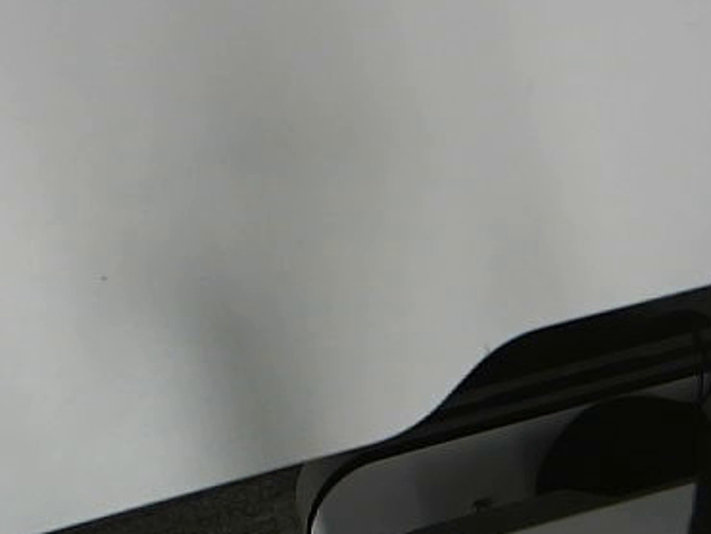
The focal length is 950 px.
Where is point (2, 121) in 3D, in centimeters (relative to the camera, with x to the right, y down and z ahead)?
(-11.4, -4.7, 30.3)

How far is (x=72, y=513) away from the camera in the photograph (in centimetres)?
31.2

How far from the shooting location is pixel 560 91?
324 millimetres

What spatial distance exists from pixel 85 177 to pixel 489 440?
496 millimetres

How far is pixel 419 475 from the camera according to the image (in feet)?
2.396

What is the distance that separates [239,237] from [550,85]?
0.117 metres

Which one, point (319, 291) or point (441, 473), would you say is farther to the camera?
point (441, 473)

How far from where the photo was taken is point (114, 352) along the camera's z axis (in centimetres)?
31.1

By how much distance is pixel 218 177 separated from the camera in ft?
1.025

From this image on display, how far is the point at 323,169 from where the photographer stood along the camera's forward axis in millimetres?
316

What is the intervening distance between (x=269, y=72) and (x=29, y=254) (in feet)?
0.325

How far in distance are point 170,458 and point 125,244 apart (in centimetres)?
7.3

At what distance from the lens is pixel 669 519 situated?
55.0 centimetres

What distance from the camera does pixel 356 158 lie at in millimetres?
317

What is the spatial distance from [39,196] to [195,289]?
0.192 ft

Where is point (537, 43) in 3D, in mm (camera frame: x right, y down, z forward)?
(61, -75, 322)

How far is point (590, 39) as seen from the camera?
0.324 m

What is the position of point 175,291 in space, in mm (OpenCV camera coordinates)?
(-60, 8, 313)

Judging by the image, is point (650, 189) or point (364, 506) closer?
point (650, 189)

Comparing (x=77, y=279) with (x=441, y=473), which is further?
(x=441, y=473)

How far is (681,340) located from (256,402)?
56.7cm
